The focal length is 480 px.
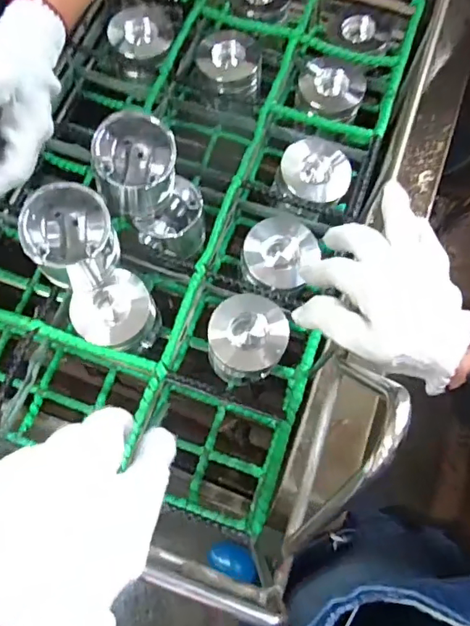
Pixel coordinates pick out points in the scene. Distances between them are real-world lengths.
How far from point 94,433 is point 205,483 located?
1.122 feet

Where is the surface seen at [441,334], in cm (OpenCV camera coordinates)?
(14.9, 1.6, 34.5)

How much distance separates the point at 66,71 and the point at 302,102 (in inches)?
13.90

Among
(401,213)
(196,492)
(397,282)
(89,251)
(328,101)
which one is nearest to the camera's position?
(397,282)

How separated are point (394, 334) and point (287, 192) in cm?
34.0

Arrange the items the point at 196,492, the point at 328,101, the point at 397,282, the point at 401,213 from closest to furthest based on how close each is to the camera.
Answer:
the point at 397,282
the point at 401,213
the point at 196,492
the point at 328,101

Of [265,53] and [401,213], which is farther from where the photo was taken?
[265,53]

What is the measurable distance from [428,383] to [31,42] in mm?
425

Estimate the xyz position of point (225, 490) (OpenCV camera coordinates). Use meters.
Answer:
(-0.013, 0.228, 0.612)

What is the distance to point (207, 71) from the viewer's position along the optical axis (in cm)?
69.9

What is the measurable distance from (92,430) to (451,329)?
25.9cm

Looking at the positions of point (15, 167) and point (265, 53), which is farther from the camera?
point (265, 53)

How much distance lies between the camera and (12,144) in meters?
0.414

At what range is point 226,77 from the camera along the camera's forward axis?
0.709 metres

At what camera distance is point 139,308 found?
1.870ft

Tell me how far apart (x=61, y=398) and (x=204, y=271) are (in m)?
0.260

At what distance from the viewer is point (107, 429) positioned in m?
0.307

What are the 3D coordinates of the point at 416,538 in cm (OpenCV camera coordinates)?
(17.6, 21.9, 46.3)

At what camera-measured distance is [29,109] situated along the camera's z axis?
408 mm

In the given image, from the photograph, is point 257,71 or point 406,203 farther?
point 257,71

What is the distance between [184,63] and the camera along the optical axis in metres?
0.722

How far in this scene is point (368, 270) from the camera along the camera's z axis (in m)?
0.384

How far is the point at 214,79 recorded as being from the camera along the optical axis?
70.5 centimetres
